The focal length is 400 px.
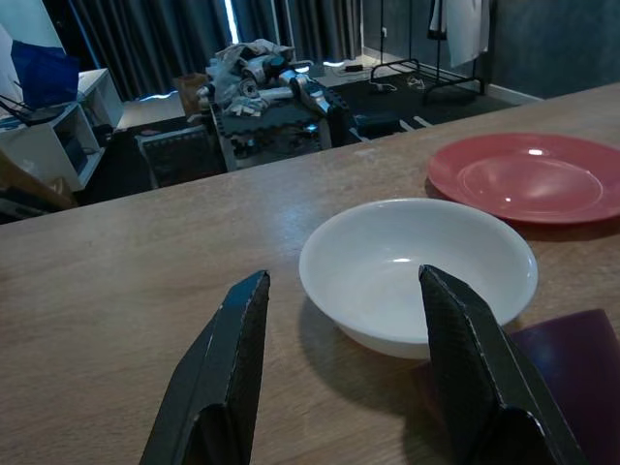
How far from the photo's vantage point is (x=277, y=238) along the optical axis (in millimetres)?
387

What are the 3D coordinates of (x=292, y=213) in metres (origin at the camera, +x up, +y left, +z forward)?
(0.019, 0.023, 0.423)

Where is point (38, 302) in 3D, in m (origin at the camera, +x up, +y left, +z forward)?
(-0.062, 0.242, 0.354)

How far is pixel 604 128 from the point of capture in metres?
0.506

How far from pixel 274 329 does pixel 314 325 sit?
0.028m

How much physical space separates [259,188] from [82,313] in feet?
0.748

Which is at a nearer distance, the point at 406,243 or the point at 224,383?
the point at 224,383

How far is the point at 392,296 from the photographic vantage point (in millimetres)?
288

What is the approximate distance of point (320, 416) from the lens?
0.751 ft

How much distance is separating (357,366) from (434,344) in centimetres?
16.3

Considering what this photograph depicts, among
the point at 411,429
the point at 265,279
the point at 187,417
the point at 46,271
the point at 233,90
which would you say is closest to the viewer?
the point at 187,417

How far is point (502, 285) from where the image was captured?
10.69 inches

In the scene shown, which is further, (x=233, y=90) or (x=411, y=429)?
(x=233, y=90)

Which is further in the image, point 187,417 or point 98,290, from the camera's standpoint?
point 98,290

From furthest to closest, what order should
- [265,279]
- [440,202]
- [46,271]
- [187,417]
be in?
[46,271] → [440,202] → [265,279] → [187,417]

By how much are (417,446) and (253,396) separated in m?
0.157

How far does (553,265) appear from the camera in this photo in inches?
12.12

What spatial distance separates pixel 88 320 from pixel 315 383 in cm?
20.1

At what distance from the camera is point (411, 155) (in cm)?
50.9

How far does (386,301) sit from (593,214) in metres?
0.205

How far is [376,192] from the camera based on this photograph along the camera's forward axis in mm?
439

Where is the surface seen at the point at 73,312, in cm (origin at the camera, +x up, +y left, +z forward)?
(-6.7, 20.1, 33.5)

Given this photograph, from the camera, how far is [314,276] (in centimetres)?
26.7
